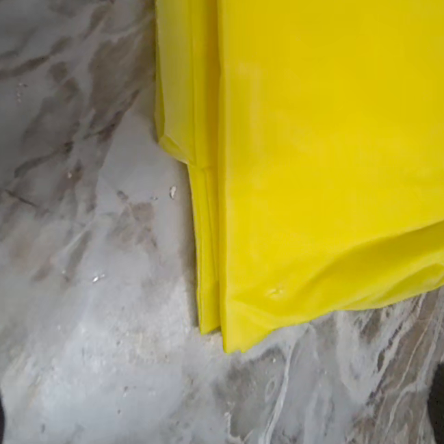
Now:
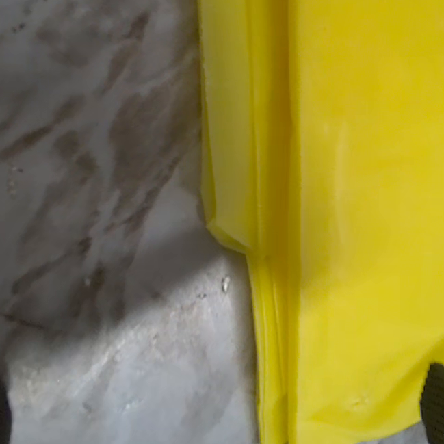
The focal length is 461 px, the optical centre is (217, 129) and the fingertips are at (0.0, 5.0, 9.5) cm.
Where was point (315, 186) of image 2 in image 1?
[236, 112]
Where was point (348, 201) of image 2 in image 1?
[261, 125]
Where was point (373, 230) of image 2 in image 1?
[280, 151]
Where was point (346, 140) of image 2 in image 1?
[259, 79]
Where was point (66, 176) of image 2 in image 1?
[57, 94]
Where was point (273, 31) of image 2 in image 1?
[206, 0]
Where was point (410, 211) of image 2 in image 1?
[308, 141]
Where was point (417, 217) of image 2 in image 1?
[314, 147]
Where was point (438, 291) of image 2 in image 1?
[334, 208]
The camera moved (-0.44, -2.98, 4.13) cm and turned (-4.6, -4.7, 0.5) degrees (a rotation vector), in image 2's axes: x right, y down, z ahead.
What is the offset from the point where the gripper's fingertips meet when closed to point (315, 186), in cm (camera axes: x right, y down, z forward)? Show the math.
Same point in image 1: (236, 112)
Lens distortion: small
With the camera's turn undone = (236, 112) rotated by (4.6, 4.7, -0.5) degrees = (274, 74)
Shift in y = 74 − 186 = -112 px
Pixels from centre = 74 − 129 = -55 px
Depth = (focal length × move down − pixels from centre × move ahead) ÷ shift = (461 × (-2.98) − (-55) × 4.13) ÷ (-112) = (-1373.78 − (-227.15)) ÷ (-112) = -1146.63 ÷ (-112) = 10.2 cm
Right of the camera = (x − centre x) × depth ÷ focal length = (315 − 217) × 10.2 ÷ 461 = 2.2 cm
Down from the camera = (y − centre y) × depth ÷ focal length = (186 − 129) × 10.2 ÷ 461 = 1.3 cm
From the fingertips = (right, down, depth) − fingertips = (2.2, 1.3, 10.2) − (0.0, 5.0, 9.5) = (2.2, -3.7, 0.7) cm
Would closing now pinch that exact spot? no
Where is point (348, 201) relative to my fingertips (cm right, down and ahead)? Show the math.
Same point in image 1: (261, 125)
Lens distortion: small
With the camera's turn undone = (261, 125) rotated by (4.6, 4.7, -0.5) degrees = (300, 87)
Shift in y = 87 − 201 = -114 px
Pixels from centre = 87 − 129 = -42 px
Depth = (focal length × move down − pixels from centre × move ahead) ÷ shift = (461 × (-2.98) − (-42) × 4.13) ÷ (-114) = (-1373.78 − (-173.46)) ÷ (-114) = -1200.32 ÷ (-114) = 10.5 cm
Right of the camera = (x − centre x) × depth ÷ focal length = (348 − 217) × 10.5 ÷ 461 = 3.0 cm
Down from the camera = (y − centre y) × depth ÷ focal length = (201 − 129) × 10.5 ÷ 461 = 1.6 cm
From the fingertips = (right, down, depth) − fingertips = (3.0, 1.6, 10.5) − (0.0, 5.0, 9.5) = (3.0, -3.4, 1.0) cm
Would closing now pinch that exact spot? no
